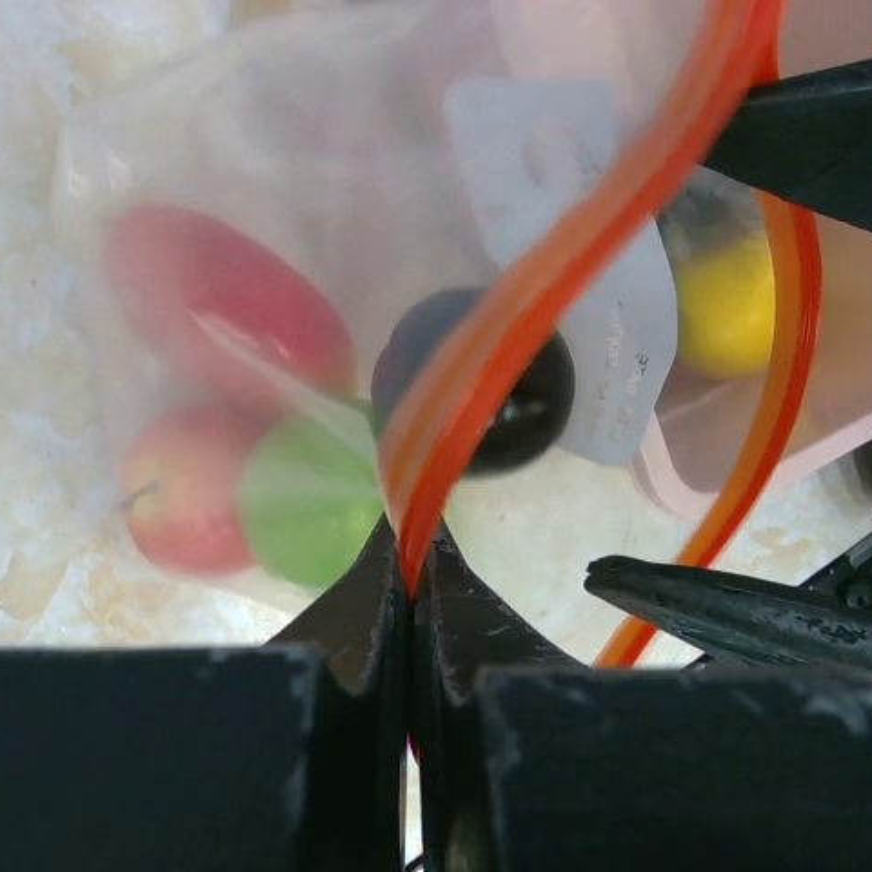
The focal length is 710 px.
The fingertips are 9.0 inches off the table.
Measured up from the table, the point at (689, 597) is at 11.5 inches.
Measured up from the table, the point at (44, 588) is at 0.0 inches.
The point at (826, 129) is 10.9 inches above the table.
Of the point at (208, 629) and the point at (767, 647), the point at (208, 629) is lower.
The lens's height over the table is 14.6 inches.
